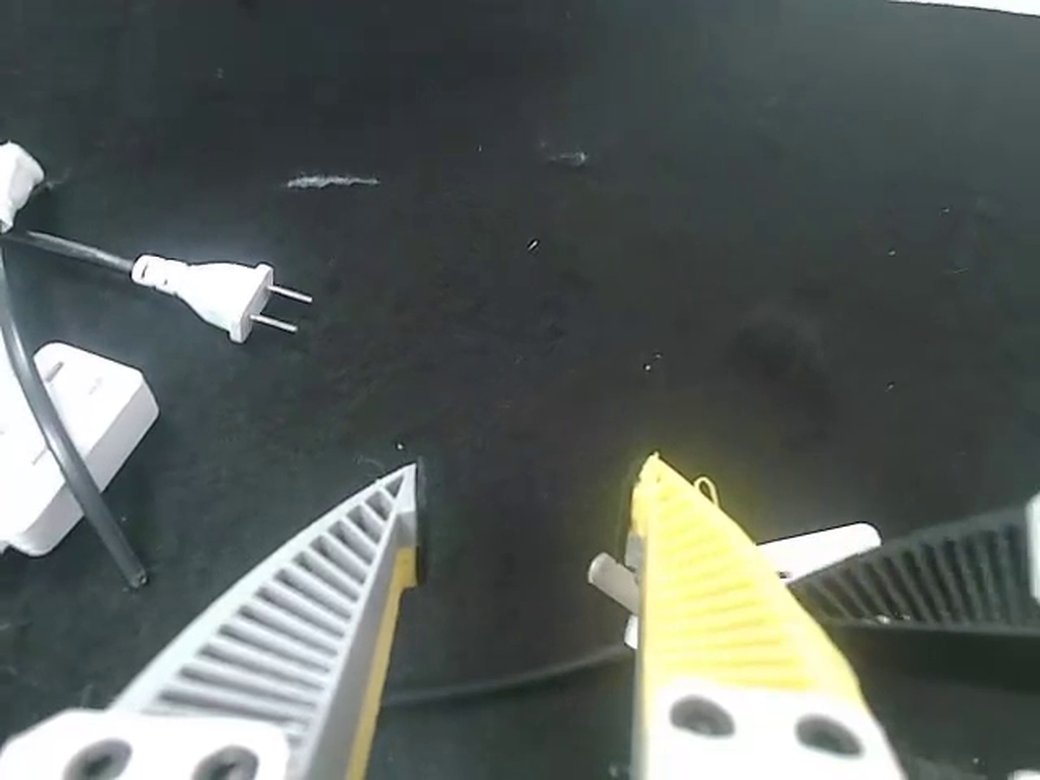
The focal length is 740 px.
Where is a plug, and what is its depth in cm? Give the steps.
Pixel: (229, 293)
Edges: (218, 327), (223, 264)
Size in pixels = sqrt((223 - 218)^2 + (327 - 264)^2) = 63 px
Real size: about 2.0 cm
Distance = focal length * real size / size in pixels = 740 * 2.0 / 63 = 23.5 cm
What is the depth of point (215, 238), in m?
0.255
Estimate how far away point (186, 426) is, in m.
0.210
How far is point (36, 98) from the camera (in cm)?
28.9
